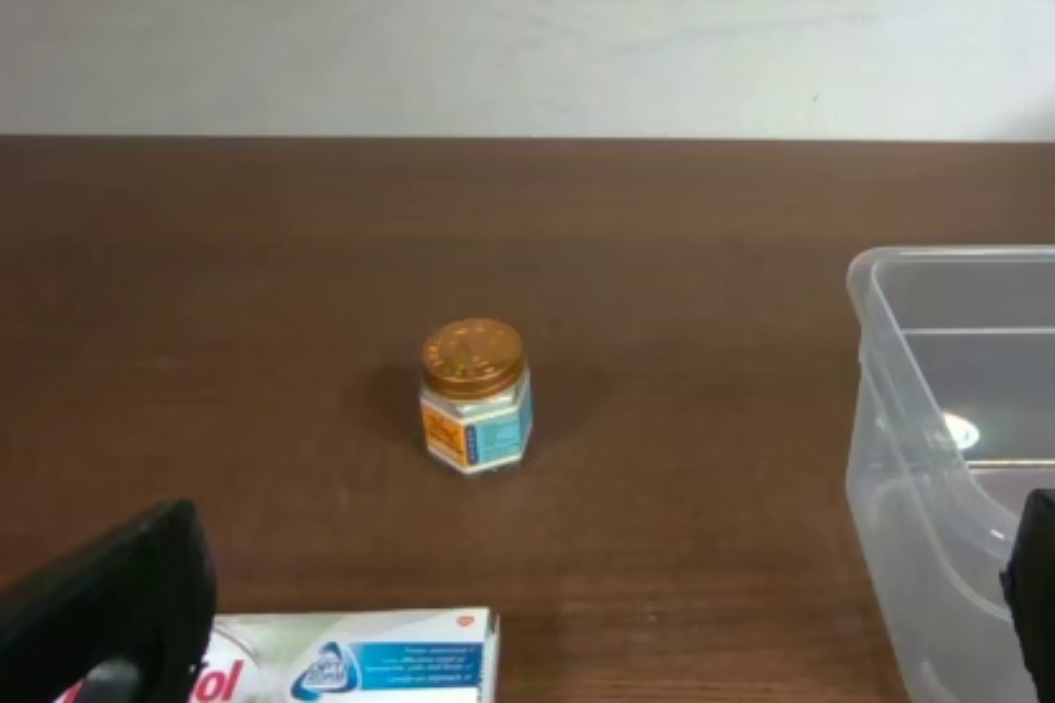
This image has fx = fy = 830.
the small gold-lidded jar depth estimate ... 31.8 cm
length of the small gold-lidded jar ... 6.1 cm
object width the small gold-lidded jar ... 4.3 cm
